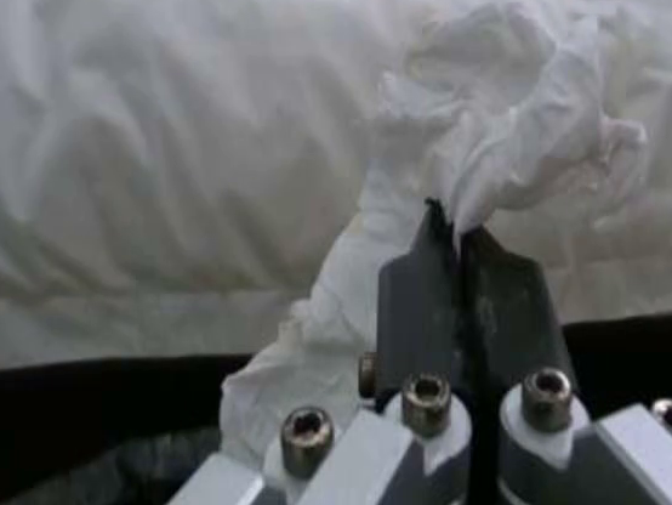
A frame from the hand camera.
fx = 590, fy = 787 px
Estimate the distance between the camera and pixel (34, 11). 365 mm
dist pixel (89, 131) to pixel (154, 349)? 124 mm
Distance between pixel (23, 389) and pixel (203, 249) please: 150 mm
